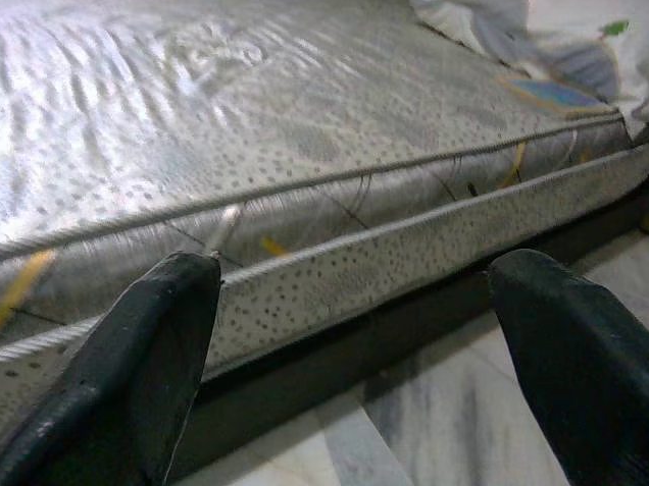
The camera sees the surface at (337, 124) at a depth of 20.2 inches.
The range from the camera to the surface at (533, 217) is 26.8 inches.
The depth at the surface at (499, 144) is 21.3 inches.
